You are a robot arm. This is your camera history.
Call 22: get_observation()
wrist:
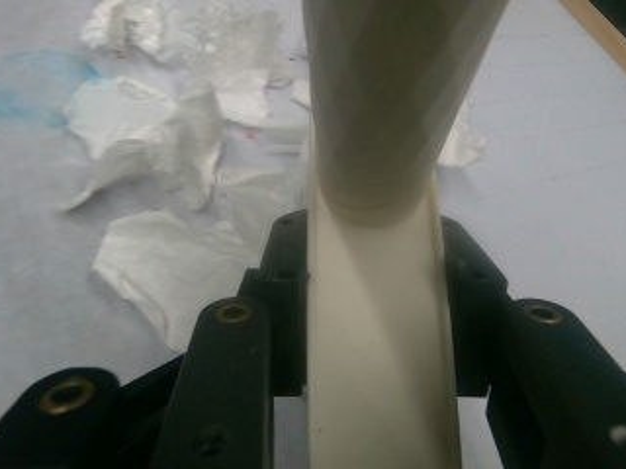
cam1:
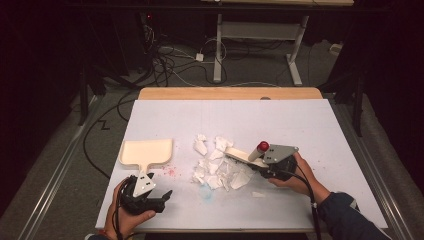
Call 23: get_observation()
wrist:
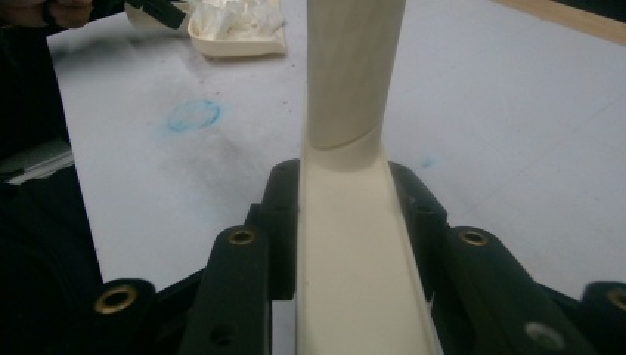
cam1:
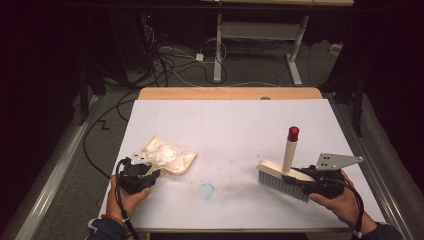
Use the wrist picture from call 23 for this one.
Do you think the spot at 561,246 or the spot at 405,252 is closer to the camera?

the spot at 405,252

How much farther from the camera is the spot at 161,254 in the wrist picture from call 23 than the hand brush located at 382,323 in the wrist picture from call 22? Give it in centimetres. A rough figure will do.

13 centimeters

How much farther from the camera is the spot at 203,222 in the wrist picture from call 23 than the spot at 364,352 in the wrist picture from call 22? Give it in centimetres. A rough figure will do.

14 centimeters

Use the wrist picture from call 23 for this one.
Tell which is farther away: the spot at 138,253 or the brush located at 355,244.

the spot at 138,253

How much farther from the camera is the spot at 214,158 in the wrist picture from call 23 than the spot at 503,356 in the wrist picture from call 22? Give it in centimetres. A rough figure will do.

19 centimeters

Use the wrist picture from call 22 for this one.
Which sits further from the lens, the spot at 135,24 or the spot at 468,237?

the spot at 135,24

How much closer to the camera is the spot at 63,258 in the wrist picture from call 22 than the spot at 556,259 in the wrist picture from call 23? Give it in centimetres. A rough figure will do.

4 centimeters

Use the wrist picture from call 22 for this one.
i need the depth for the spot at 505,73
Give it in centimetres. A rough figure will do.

28 centimeters

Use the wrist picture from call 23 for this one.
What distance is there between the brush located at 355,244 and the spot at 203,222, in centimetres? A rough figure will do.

17 centimeters

